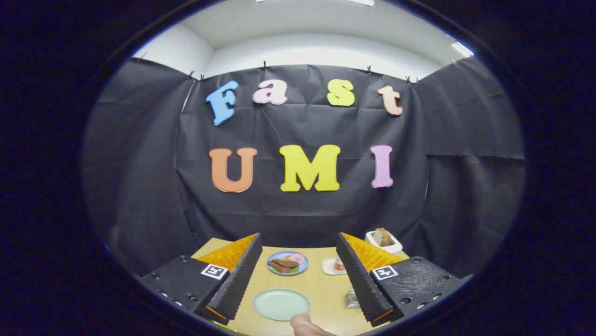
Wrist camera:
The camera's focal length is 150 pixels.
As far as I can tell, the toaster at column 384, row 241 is 50.2 centimetres from the camera.
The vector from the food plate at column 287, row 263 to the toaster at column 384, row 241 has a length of 44.9 centimetres.
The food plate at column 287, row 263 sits 57.5 centimetres from the camera.
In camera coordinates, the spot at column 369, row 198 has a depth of 85.3 centimetres.
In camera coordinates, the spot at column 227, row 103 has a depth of 84.6 centimetres.
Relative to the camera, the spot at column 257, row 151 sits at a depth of 85.6 centimetres.
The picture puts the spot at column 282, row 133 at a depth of 85.4 centimetres.
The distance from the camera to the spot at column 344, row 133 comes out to 86.0 centimetres.
